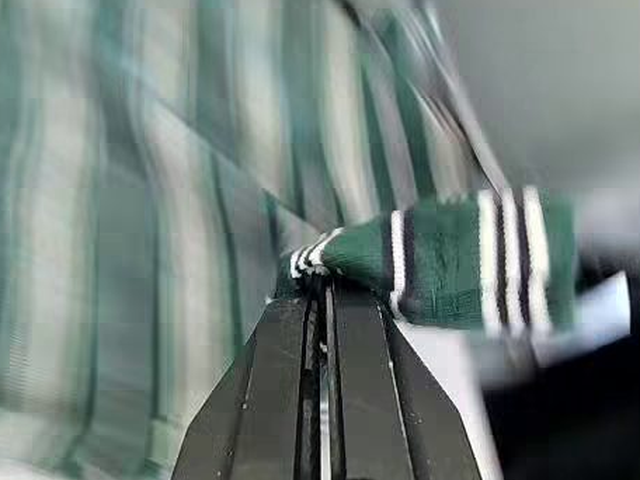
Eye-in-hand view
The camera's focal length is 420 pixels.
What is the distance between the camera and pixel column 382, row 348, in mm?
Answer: Roughly 68mm.
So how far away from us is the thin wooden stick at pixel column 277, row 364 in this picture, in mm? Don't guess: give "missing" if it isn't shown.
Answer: missing
